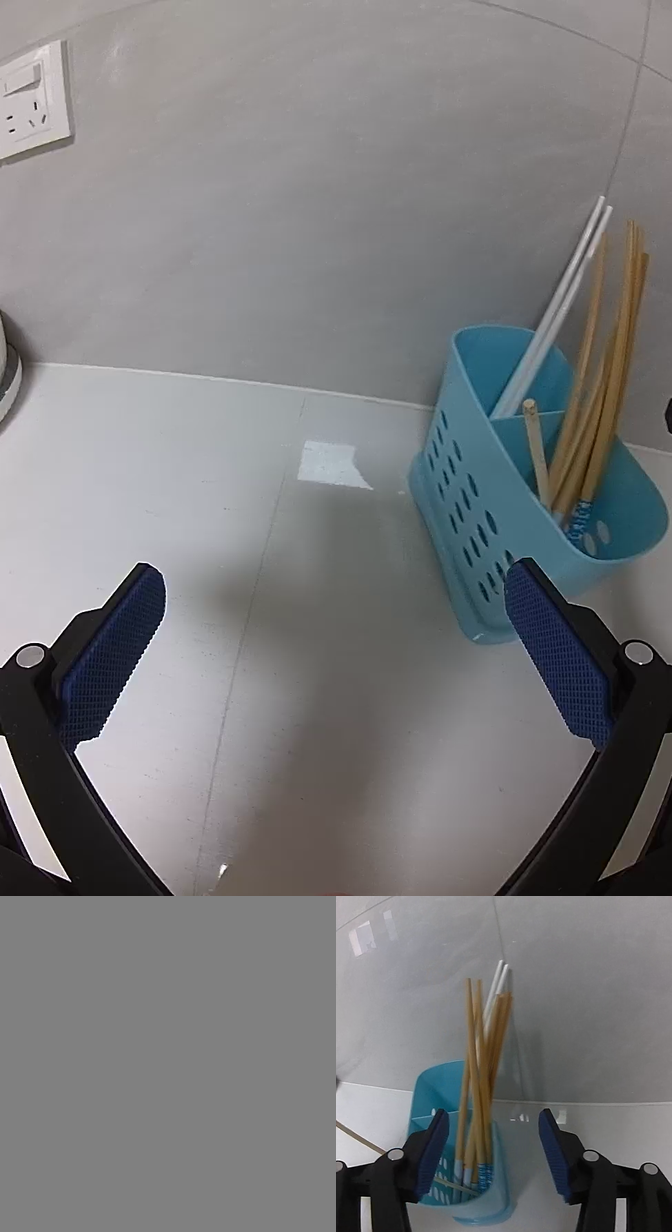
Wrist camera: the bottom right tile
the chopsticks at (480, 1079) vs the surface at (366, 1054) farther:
The surface at (366, 1054).
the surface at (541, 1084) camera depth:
30 centimetres.
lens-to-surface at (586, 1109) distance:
31 centimetres.
